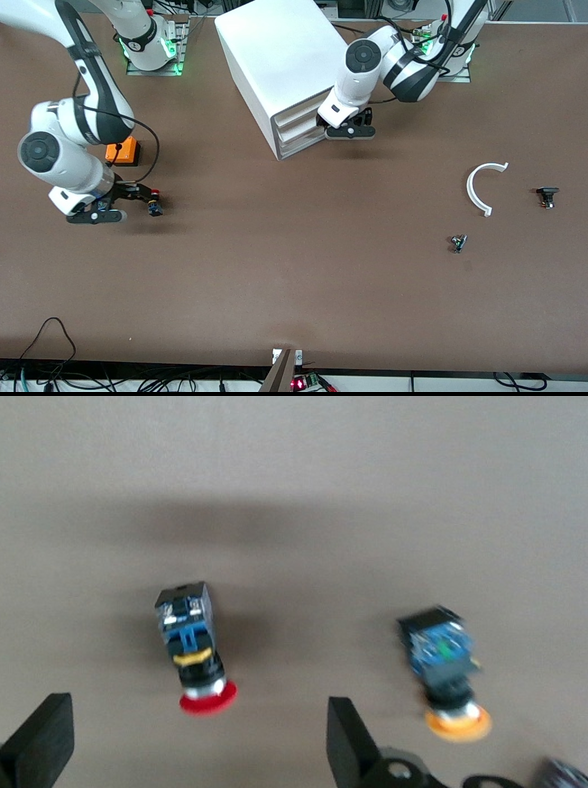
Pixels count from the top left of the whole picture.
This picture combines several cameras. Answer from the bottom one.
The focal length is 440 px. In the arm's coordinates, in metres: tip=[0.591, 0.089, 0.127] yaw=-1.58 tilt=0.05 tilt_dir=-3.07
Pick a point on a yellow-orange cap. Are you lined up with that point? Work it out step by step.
Yellow-orange cap: at (459, 726)
Where the gripper would land: (212, 615)
Error right in the image: about 0.159 m
Error up in the image: about -0.077 m
Image right, in the arm's axes = (cos(yaw), sin(yaw)) = (cos(-1.58), sin(-1.58)) = (-0.009, -1.000)
Image up, in the arm's axes = (-sin(yaw), cos(yaw)) = (1.000, -0.009)
Move = error right * image right + error up * image up = 0.159 * (-0.009, -1.000) + (-0.077) * (1.000, -0.009) = (-0.078, -0.158) m
Goal = tip + move = (0.591, 0.089) + (-0.078, -0.158) = (0.513, -0.069) m
Distance to move = sqrt((-0.078)^2 + (-0.158)^2) = 0.176 m
Lined up (within 0.02 m)? 0.176 >= 0.02, so no
